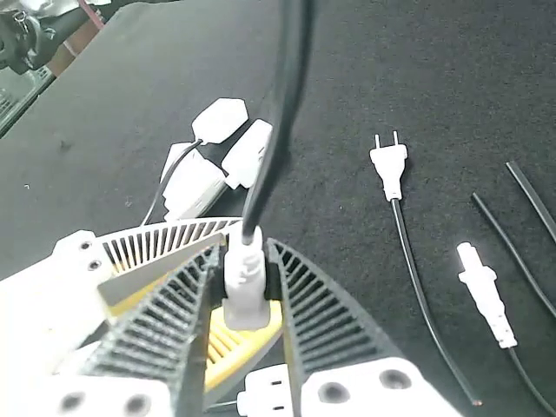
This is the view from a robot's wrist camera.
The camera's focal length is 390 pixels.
Is the surface at 93,78 in front of the surface at 322,163, as seen from the camera? True or false?
False.

How much greater is the camera distance to the surface at 297,142 than to the surface at 333,381? Tell me briefly.
That's about 0.244 m.

What's the camera depth reading for the surface at 526,323? Tell me briefly.
Its depth is about 0.192 m.

How far away does the surface at 73,164 sit from the point where this was shot? Tell me briefly.
It's roughly 0.436 m from the lens.

I'd like the distance from the camera to the surface at 485,318. Tell me briefly.
It's 0.200 m away.

